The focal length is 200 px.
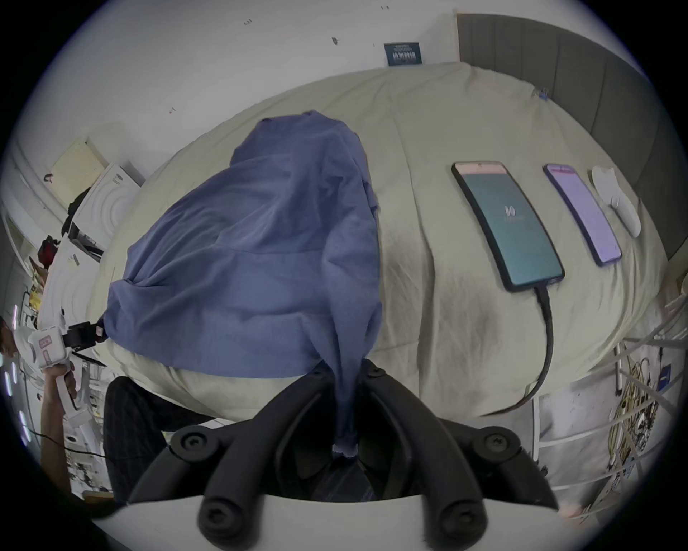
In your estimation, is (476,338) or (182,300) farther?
(182,300)

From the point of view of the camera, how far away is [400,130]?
25.0 centimetres

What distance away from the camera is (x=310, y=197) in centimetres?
19.8

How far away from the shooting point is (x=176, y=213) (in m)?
0.280

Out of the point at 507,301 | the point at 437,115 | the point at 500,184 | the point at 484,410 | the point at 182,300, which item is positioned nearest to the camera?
the point at 484,410

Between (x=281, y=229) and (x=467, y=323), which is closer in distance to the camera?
(x=467, y=323)

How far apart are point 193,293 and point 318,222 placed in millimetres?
171

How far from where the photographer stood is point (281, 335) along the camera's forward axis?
6.36 inches

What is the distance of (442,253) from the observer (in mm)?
166

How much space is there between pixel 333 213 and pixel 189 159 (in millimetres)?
741

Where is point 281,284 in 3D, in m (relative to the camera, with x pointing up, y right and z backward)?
(-0.008, -0.057, -0.182)

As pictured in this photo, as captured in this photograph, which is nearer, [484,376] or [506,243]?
[484,376]

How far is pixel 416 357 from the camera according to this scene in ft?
0.470

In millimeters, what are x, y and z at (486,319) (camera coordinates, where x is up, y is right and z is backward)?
(-35, 115, -137)

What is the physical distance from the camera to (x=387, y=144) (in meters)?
0.242

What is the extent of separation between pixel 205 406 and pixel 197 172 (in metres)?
0.524

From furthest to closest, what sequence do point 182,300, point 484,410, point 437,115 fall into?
point 437,115, point 182,300, point 484,410

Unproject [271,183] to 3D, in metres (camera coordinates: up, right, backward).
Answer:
(0.119, -0.095, -0.235)

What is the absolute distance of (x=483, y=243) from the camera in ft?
0.524

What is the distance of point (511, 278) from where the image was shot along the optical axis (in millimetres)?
135

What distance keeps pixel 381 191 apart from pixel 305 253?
0.351 ft

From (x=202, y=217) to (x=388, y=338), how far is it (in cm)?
30.3

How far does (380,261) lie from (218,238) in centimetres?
20.0
